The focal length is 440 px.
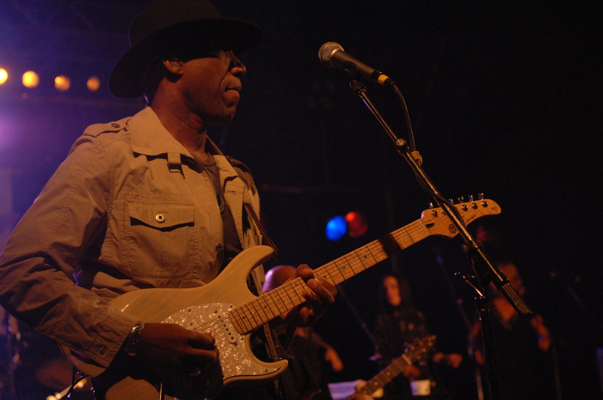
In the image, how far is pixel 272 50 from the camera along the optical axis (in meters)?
8.20

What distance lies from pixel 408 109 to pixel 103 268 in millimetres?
7875

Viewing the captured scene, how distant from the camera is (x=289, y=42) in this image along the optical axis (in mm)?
8078

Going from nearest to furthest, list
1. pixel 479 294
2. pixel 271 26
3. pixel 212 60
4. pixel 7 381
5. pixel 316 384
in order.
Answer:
pixel 479 294
pixel 212 60
pixel 316 384
pixel 7 381
pixel 271 26

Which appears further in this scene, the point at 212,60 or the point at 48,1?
the point at 48,1

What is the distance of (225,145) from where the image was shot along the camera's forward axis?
9086 mm

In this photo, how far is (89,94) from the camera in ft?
25.4

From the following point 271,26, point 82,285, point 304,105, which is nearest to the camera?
point 82,285

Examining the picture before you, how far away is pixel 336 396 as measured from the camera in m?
5.59

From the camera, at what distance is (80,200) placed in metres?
2.10

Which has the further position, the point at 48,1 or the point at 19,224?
the point at 48,1

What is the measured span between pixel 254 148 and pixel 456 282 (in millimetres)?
5133

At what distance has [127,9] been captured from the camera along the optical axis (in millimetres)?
7055

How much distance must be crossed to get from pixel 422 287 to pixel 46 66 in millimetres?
8523

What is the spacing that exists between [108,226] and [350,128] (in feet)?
26.9

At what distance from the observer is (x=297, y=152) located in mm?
9797

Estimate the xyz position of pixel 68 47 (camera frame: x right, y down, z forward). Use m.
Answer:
(-3.95, -2.59, 7.40)

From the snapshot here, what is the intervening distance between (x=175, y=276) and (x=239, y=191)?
30.9 inches

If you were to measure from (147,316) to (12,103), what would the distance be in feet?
23.0

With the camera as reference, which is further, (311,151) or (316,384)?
(311,151)

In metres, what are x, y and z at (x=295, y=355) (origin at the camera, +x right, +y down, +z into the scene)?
(-0.05, 1.33, 3.74)

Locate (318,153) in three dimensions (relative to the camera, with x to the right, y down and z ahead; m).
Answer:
(0.39, -1.06, 9.95)

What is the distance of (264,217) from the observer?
9.72 m
